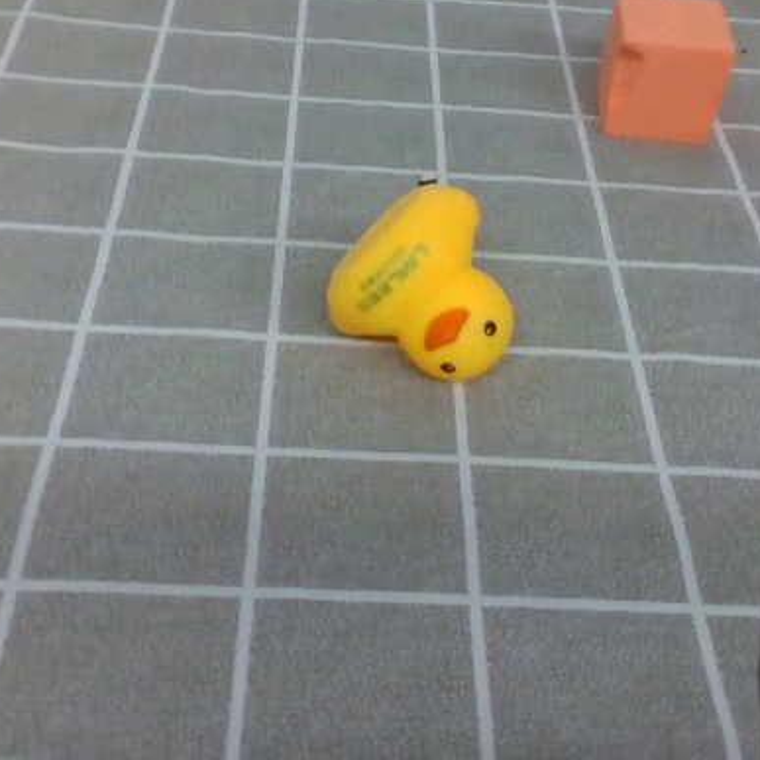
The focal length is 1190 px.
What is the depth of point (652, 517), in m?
0.286
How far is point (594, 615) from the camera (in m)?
0.264
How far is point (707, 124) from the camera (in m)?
0.405
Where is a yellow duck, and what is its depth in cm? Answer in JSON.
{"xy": [411, 287], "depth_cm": 29.9}
